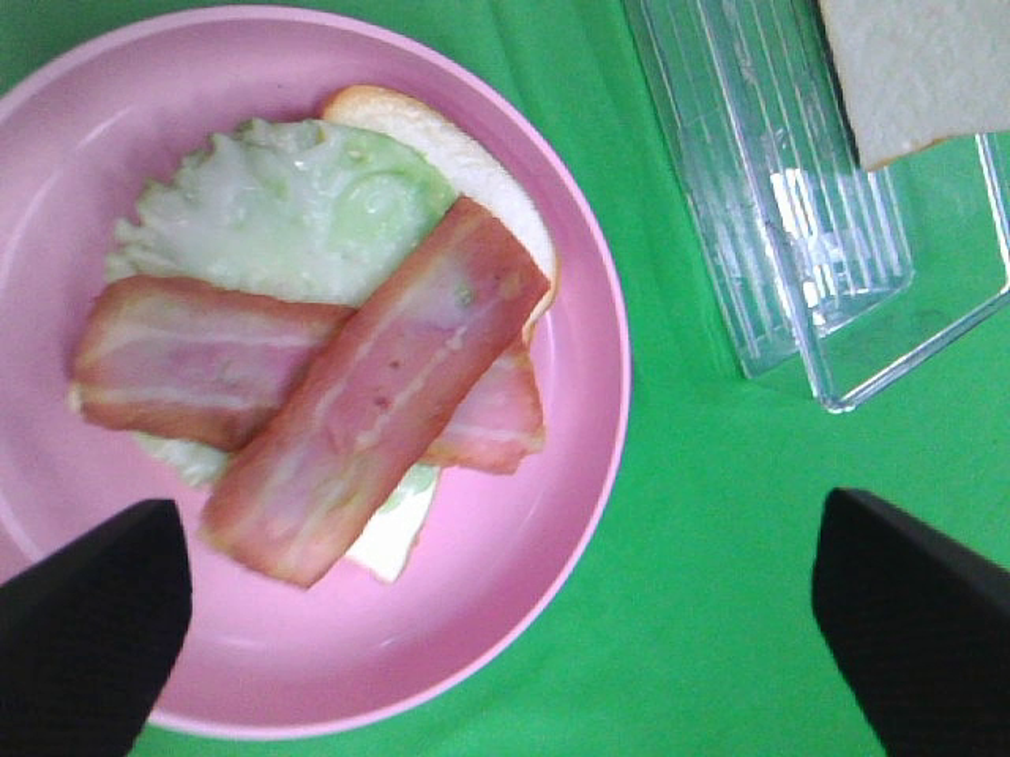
(1) Relative to the bacon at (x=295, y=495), is the camera's pointing error a leftward one?
Solution: no
(2) Suppose the bacon gets bumped leftward in the photo. Does that move it toward the centre?
Solution: no
(3) Ignoring the half of the frame that the part of the pink plate at (x=278, y=661) is in, which half remains to look at, right or left?
Solution: right
